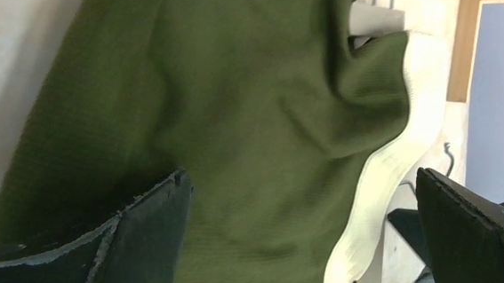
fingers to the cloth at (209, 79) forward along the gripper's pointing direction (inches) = 1.4
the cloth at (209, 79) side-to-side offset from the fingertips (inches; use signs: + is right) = -1.5
